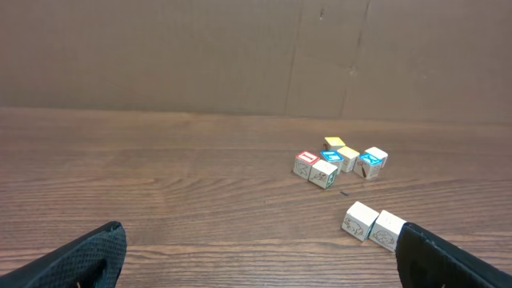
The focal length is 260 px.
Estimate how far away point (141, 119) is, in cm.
55.5
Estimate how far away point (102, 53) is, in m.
0.535
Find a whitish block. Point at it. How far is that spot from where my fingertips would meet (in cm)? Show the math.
Where the fingertips would meet: pixel (254, 236), depth ≈ 9.5 cm
Whitish block: pixel (362, 215), depth ≈ 31.5 cm
Ahead = object depth - fingertip depth = 31.5 - 9.5 = 22.0 cm
Right of the fingertips ≈ 12.9 cm
Down from the fingertips ≈ 5.2 cm
Straight-line distance = √(ahead² + right² + down²) = √(22.0² + 12.9² + 5.2²) = 26.0 cm
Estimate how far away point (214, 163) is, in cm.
43.4
